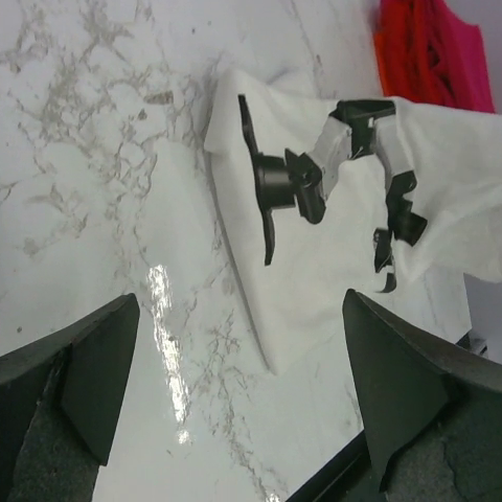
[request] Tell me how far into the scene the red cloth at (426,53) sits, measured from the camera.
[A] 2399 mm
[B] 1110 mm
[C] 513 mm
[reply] C
